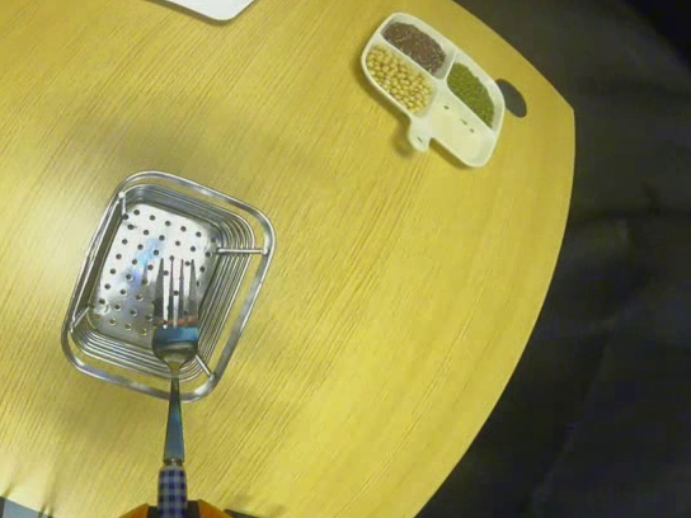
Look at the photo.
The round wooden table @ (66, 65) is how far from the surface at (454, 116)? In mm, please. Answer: Estimated: 330 mm.
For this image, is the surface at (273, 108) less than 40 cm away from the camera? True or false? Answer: true
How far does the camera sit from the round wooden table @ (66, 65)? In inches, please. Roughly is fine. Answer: Estimated at 9 in.
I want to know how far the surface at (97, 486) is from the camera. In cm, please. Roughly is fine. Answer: Approximately 22 cm.
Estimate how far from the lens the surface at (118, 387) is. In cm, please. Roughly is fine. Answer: It's about 23 cm away.
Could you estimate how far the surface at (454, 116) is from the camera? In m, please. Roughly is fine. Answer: Somewhere near 0.38 m.
